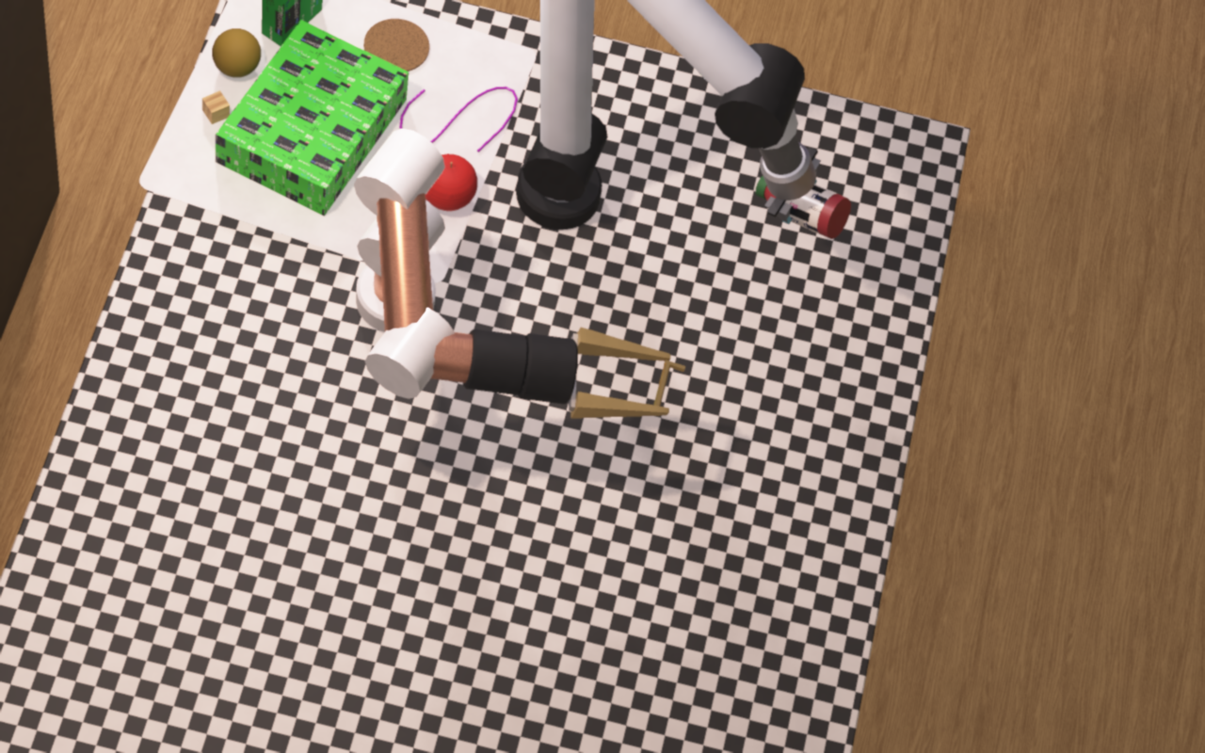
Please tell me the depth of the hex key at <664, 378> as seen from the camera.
Around 11.5ft.
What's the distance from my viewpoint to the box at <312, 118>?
Around 12.3ft.
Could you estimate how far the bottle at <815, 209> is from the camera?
Around 11.8ft.
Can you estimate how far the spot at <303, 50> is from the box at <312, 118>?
Around 0.4ft.
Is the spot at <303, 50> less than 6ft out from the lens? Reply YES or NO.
NO.
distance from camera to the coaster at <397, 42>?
Around 12.8ft.
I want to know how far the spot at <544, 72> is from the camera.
Around 11.7ft.
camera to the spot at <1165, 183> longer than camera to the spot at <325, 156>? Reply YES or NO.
YES.
